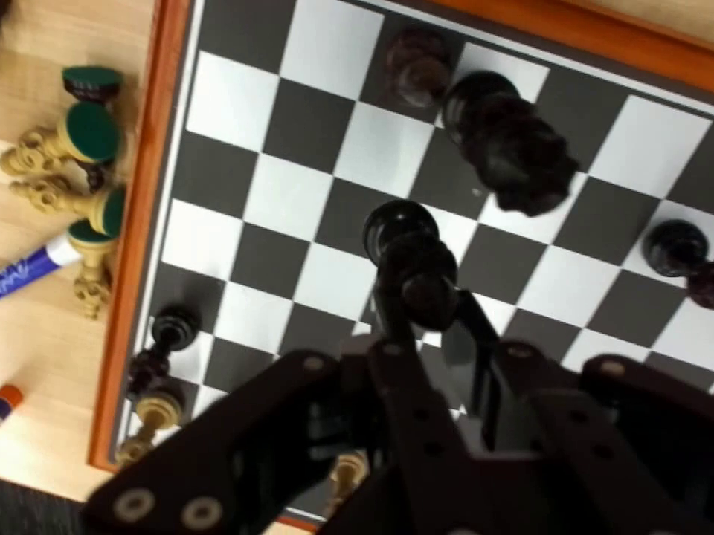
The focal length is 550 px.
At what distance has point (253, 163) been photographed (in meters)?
0.281

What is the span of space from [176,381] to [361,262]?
14.7cm

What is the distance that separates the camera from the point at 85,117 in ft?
0.855

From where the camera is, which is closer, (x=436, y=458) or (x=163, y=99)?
(x=436, y=458)

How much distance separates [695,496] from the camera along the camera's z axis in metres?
0.106

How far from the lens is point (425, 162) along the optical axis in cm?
27.6

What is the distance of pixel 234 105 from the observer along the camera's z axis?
0.882 feet

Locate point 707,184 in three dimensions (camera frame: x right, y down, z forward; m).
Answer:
(0.170, -0.040, 0.274)

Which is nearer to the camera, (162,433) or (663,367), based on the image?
(663,367)

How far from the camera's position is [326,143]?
27.5 cm

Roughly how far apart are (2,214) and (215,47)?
177 millimetres

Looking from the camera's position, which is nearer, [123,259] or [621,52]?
[621,52]

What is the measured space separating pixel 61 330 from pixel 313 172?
0.691ft

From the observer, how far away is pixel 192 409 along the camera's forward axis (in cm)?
35.4

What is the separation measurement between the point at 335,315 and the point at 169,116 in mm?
141

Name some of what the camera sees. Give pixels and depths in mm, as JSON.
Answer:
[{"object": "flat square chessboard", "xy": [288, 196], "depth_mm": 288}, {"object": "slim marker", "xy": [12, 276], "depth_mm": 320}]

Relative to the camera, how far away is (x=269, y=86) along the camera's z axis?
0.264 metres

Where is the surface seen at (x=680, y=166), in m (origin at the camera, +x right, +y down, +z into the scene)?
(0.155, -0.049, 0.271)
